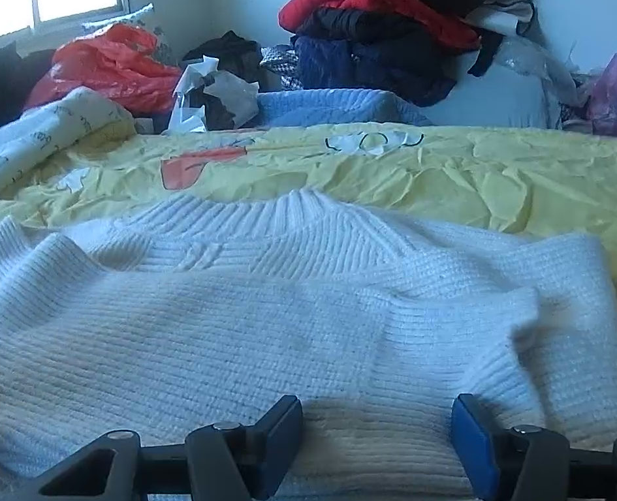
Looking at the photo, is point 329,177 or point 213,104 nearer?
point 329,177

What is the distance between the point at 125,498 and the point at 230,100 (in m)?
0.796

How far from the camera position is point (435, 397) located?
0.151 metres

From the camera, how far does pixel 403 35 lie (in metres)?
1.442

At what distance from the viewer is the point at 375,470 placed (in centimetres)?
12.8

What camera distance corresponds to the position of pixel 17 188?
563 mm

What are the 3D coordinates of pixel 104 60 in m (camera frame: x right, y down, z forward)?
(-0.429, -0.393, 0.890)

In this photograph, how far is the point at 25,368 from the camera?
202mm

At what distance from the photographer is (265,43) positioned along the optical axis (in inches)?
100.66

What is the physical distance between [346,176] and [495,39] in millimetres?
1471

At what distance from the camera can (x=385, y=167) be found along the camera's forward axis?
404mm

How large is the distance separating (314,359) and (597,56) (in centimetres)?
207.6

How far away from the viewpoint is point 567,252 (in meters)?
0.211

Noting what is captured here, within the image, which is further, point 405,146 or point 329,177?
point 405,146

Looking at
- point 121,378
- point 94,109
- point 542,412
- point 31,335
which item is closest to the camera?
point 542,412

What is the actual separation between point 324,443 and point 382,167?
29.8 cm

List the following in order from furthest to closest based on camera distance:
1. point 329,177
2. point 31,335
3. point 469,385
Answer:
1. point 329,177
2. point 31,335
3. point 469,385

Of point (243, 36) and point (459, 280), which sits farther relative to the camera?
point (243, 36)

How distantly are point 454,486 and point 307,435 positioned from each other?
4.9cm

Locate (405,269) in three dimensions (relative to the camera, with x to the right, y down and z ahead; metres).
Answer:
(0.046, 0.009, 0.229)

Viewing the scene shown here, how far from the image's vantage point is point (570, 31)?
1.688 metres

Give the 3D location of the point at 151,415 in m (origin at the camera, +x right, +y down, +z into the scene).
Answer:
(-0.061, 0.060, 0.170)

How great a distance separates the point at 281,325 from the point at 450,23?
63.02 inches
